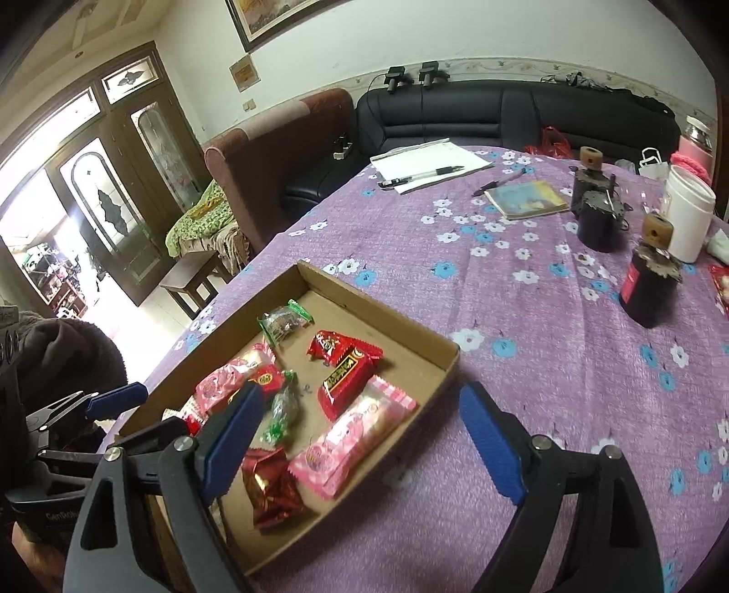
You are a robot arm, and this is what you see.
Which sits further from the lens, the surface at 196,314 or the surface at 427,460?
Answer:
Probably the surface at 196,314.
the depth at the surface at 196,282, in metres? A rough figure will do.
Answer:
I'd say 1.14 m.
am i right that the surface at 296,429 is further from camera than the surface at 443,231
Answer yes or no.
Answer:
No
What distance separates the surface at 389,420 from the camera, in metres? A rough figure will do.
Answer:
0.18 m, roughly.
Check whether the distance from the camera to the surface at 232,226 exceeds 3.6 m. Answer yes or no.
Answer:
No
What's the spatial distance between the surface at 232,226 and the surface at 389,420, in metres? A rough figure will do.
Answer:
My estimate is 1.68 m.
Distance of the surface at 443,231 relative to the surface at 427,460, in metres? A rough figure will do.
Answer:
I get 0.26 m.
